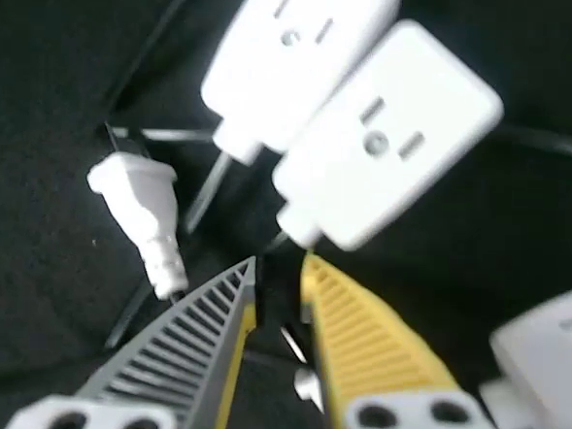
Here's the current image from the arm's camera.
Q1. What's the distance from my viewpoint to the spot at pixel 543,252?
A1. 11.2 cm

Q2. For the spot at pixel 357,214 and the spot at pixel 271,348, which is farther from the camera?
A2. the spot at pixel 271,348

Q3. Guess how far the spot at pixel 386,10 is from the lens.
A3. 9.8 cm

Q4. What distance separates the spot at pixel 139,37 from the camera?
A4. 12.8 cm

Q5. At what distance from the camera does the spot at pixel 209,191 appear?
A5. 12.2 cm

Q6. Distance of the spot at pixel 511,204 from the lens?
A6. 11.2 cm

